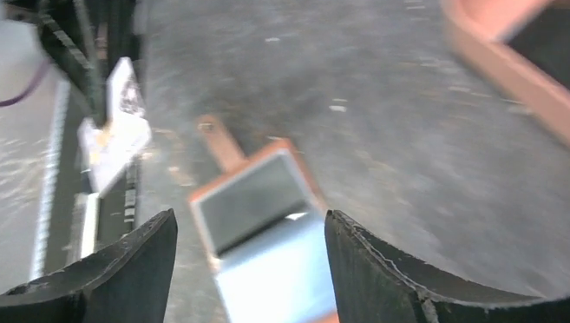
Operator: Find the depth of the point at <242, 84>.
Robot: The camera is 37.0 cm from the point at <242, 84>.
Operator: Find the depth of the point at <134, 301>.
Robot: The camera is 9.1 cm from the point at <134, 301>.
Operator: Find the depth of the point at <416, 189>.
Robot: The camera is 27.6 cm from the point at <416, 189>.
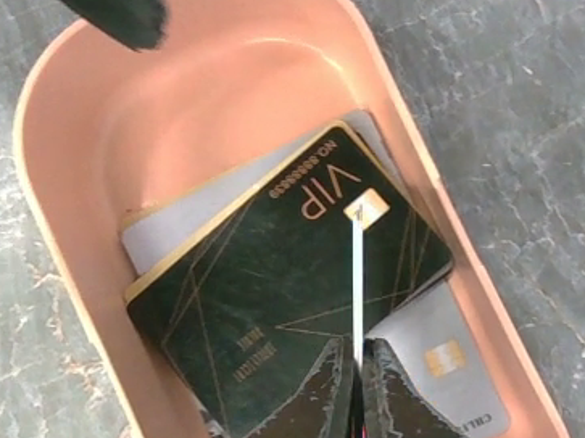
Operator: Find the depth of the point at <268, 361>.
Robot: The camera is 20.3 cm from the point at <268, 361>.
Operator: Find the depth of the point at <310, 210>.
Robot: The camera is 20.9 cm from the point at <310, 210>.
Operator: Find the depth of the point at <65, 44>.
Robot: The camera is 20.1 cm from the point at <65, 44>.
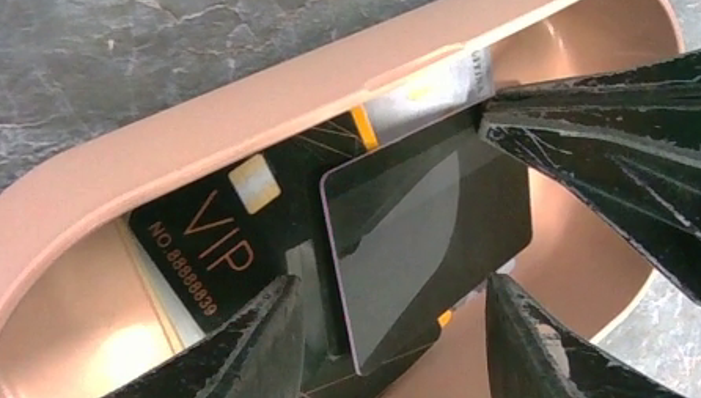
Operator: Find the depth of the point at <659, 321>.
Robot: The camera is 31.0 cm from the point at <659, 321>.
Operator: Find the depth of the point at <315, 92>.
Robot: The camera is 12.7 cm from the point at <315, 92>.
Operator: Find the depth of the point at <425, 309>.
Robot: The camera is 18.6 cm from the point at <425, 309>.
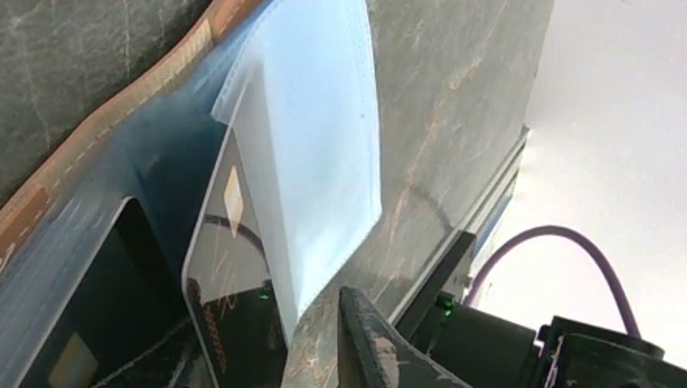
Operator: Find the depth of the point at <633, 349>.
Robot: The camera is 35.0 cm from the point at <633, 349>.
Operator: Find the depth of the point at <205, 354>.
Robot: The camera is 11.0 cm from the point at <205, 354>.
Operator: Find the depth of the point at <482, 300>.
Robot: The camera is 72.9 cm from the point at <482, 300>.
